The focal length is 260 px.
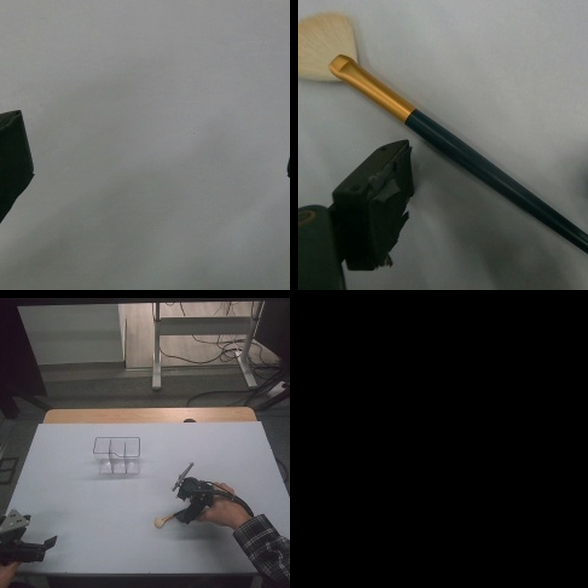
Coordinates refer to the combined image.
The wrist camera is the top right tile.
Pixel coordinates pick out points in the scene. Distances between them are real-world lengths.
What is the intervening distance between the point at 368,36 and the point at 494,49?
0.164ft

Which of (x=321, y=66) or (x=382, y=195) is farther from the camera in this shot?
(x=321, y=66)

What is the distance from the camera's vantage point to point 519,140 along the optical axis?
3.96 inches

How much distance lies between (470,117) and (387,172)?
4.3cm

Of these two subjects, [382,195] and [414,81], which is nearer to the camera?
[382,195]

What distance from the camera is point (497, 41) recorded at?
0.10m

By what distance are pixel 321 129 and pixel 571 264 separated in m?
0.11

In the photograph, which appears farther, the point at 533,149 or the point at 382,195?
the point at 533,149

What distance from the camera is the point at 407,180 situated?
0.289 ft

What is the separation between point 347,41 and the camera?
0.11m

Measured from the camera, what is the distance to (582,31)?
0.10 metres

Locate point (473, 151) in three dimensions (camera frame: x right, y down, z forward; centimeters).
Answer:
(1.2, 0.3, 10.2)

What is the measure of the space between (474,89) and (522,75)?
1.9 centimetres

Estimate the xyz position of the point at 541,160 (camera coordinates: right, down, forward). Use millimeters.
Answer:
(39, 6, 99)

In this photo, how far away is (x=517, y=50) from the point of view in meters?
0.10

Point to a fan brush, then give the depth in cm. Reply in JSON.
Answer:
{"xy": [407, 114], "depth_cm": 10.2}

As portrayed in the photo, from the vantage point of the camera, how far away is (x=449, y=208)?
10.6 centimetres

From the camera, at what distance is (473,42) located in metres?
0.10
